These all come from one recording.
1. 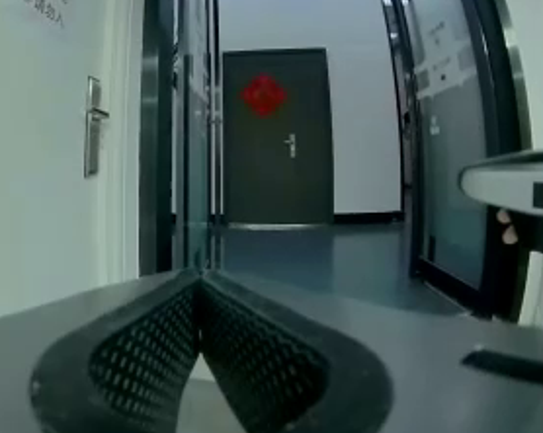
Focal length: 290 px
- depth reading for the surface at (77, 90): 70.7 centimetres.
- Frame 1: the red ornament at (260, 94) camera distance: 379.9 centimetres.
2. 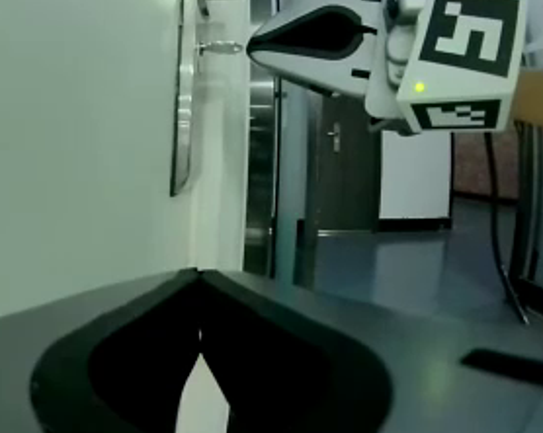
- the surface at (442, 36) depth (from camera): 15.1 centimetres.
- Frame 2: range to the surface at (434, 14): 15.1 centimetres.
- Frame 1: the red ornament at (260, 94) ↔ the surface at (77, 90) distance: 338.0 centimetres.
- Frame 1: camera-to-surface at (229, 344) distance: 10.3 centimetres.
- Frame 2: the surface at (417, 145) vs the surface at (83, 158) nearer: The surface at (83, 158).
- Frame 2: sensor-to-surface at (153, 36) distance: 15.0 centimetres.
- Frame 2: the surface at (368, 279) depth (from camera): 232.8 centimetres.
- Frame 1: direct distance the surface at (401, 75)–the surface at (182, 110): 395.1 centimetres.
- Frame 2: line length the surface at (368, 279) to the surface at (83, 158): 241.6 centimetres.
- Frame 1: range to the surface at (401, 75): 400.9 centimetres.
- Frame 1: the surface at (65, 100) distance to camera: 65.5 centimetres.
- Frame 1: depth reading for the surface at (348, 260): 285.0 centimetres.
